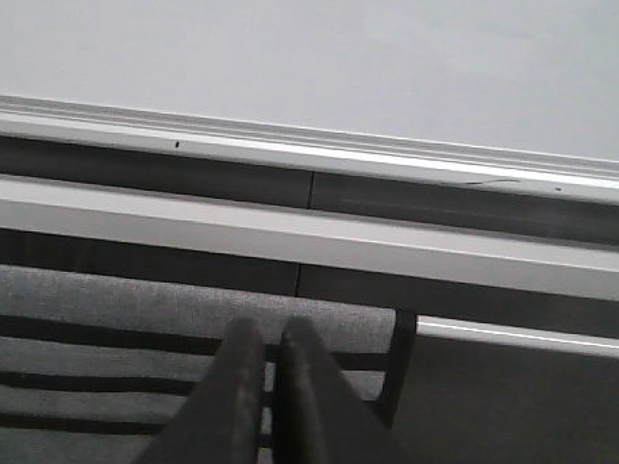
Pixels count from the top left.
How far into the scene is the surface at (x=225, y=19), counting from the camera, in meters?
0.258 meters
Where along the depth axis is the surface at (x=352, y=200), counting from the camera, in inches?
12.5 inches
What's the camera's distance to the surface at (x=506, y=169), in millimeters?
292 millimeters
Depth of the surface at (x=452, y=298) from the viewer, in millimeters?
354 millimeters
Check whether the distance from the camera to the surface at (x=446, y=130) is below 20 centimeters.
No
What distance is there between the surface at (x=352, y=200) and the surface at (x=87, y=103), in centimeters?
12.9 centimeters
